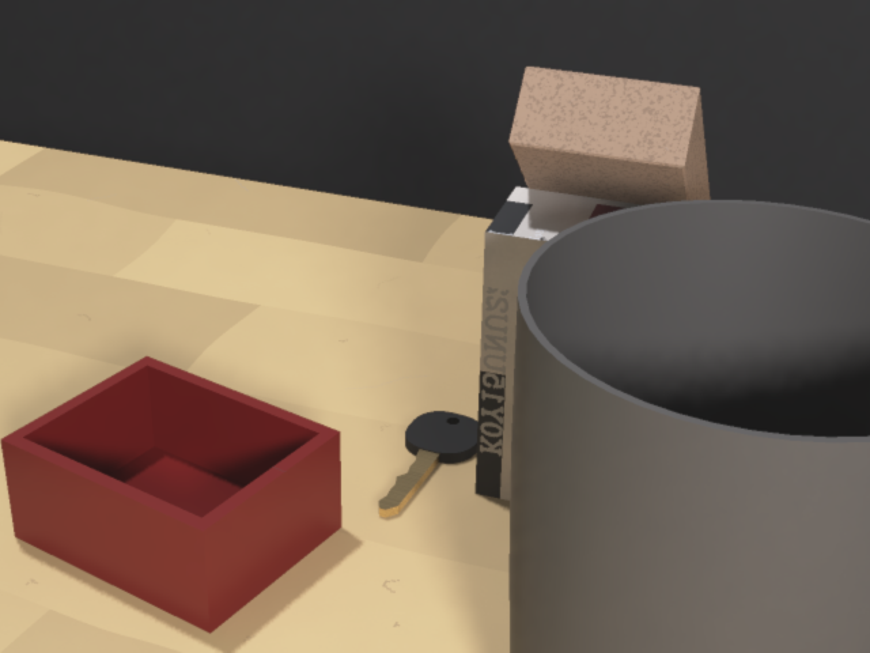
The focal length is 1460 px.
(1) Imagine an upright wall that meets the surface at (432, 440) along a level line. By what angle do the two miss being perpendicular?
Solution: Roughly 0°
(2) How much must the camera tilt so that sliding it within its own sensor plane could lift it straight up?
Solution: Roughly 29°
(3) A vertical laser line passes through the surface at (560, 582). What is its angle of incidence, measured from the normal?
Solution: Roughly 89°
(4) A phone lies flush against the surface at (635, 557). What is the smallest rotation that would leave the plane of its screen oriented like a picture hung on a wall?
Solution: Roughly 1°
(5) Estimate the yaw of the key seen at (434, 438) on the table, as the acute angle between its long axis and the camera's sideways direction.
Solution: Roughly 66°
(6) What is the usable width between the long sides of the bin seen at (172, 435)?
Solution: Roughly 4 cm
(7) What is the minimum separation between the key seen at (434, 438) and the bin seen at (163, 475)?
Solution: Roughly 1 cm
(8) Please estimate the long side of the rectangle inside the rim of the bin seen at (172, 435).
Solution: Roughly 6 cm
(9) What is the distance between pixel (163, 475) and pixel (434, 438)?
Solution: Roughly 8 cm
